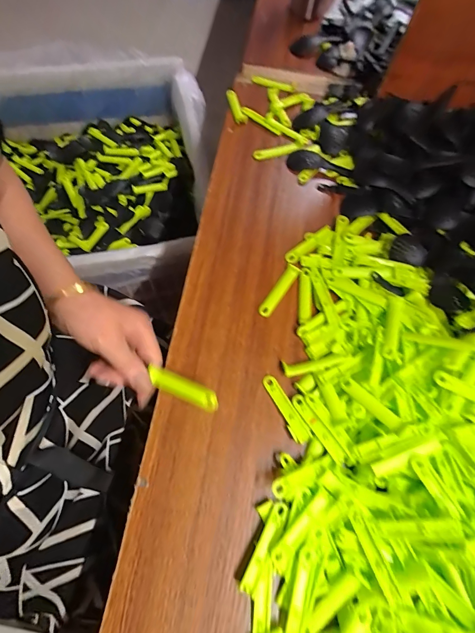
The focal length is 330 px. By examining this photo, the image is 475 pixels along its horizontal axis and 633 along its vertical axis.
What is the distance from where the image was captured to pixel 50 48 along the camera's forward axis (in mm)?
859

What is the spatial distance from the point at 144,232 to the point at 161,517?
61.8 centimetres

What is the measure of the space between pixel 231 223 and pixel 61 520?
432 millimetres

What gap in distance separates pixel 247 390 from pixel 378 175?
35.4 cm

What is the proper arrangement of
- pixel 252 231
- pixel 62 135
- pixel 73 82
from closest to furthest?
pixel 252 231 → pixel 73 82 → pixel 62 135

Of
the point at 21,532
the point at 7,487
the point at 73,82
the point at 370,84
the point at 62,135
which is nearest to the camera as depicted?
the point at 7,487

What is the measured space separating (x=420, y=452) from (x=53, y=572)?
43.4 cm

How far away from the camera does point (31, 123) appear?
95.8cm

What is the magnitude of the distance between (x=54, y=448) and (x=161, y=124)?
3.239ft

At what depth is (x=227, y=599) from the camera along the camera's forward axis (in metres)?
0.292

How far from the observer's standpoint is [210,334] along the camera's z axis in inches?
15.15

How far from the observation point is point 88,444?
39.2cm

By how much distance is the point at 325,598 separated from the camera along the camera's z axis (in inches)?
11.36

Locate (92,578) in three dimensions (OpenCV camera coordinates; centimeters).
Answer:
(-18.3, 33.0, 41.4)

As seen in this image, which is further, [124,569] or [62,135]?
[62,135]

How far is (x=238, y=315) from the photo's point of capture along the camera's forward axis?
0.396 m

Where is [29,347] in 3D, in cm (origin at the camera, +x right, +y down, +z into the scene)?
(-14.3, 2.2, 22.7)

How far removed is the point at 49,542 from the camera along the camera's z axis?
0.393m

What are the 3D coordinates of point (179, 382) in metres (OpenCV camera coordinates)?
(-0.059, 0.067, 0.336)

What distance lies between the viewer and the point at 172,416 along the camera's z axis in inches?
13.62

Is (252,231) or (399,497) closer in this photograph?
(399,497)

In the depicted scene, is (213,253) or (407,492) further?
(213,253)

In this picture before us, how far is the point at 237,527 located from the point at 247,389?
0.131 metres
